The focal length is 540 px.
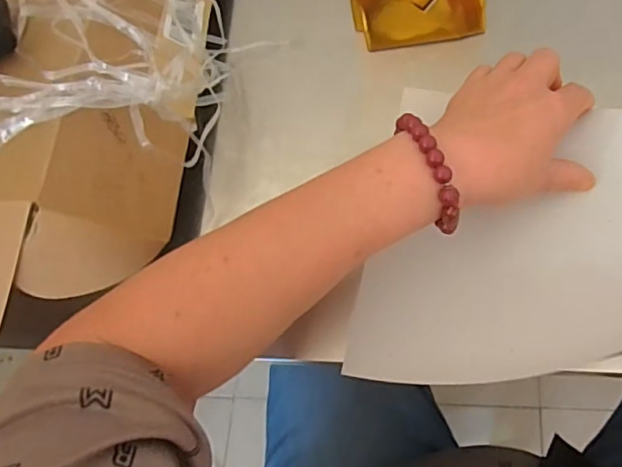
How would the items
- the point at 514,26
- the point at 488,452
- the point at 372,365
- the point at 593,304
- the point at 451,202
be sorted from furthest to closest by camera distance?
the point at 488,452 > the point at 514,26 > the point at 372,365 > the point at 593,304 > the point at 451,202

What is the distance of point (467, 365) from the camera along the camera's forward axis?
338 mm

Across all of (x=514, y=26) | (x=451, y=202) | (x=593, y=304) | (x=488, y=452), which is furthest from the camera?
(x=488, y=452)

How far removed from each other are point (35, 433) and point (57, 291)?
0.133 m

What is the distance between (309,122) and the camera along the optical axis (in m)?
0.426

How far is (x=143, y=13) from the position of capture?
394 millimetres

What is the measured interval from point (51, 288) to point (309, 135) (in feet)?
0.639

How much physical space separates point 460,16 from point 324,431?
1.213 ft

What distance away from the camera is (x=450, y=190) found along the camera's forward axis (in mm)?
279

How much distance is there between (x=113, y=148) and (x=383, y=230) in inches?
7.53

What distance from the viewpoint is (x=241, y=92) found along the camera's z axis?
17.68 inches

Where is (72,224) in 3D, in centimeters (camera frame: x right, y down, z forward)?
(-13.7, -0.8, 35.4)

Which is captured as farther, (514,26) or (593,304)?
(514,26)

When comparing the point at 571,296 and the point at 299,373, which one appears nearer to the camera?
the point at 571,296

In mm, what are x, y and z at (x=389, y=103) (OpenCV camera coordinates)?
(62, -101, 411)

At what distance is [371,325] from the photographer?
366mm

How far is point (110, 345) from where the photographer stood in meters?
0.287

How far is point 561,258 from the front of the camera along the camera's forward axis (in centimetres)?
33.4

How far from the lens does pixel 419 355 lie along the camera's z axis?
1.151 feet

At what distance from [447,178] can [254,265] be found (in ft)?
0.360

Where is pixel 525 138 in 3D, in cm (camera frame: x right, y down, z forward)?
(12.4, -5.4, 29.4)

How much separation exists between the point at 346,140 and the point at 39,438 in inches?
10.28

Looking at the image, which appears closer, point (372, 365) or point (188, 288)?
point (188, 288)
